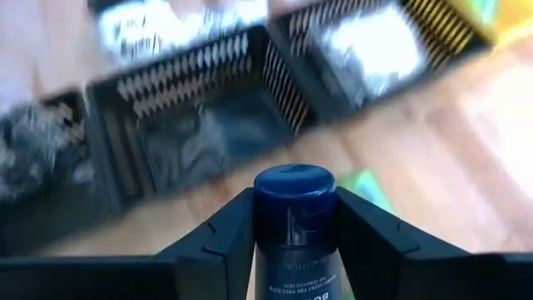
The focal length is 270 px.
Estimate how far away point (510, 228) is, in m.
0.214
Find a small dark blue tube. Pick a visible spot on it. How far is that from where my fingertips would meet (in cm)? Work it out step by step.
Where the fingertips would meet: pixel (298, 197), depth ≈ 10.9 cm
Small dark blue tube: pixel (295, 196), depth ≈ 8.5 cm
Ahead = object depth - fingertip depth = 8.5 - 10.9 = -2.4 cm
Right of the fingertips ≈ -0.3 cm
Down from the fingertips ≈ -0.4 cm
Straight-line distance = √(ahead² + right² + down²) = √((-2.4)² + (-0.3)² + (-0.4)²) = 2.5 cm
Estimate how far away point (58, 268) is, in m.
0.035
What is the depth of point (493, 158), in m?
0.236
